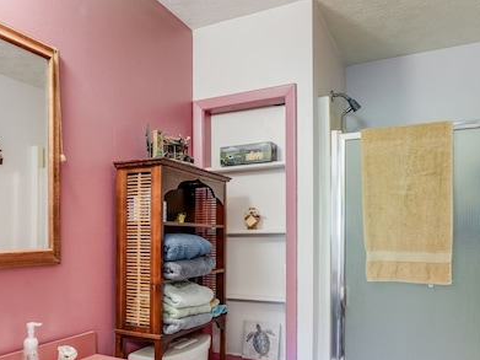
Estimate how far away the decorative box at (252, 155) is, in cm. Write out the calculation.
Edges: (219, 157), (277, 151)
Real size ≈ 32.1 cm
Size in pixels = √((277 - 219)² + (157 - 151)²) = 58 px
Focal length ≈ 400 px
Distance from the camera = focal length · real size / size in pixels = 400 · 32.1 / 58 = 221.4 cm
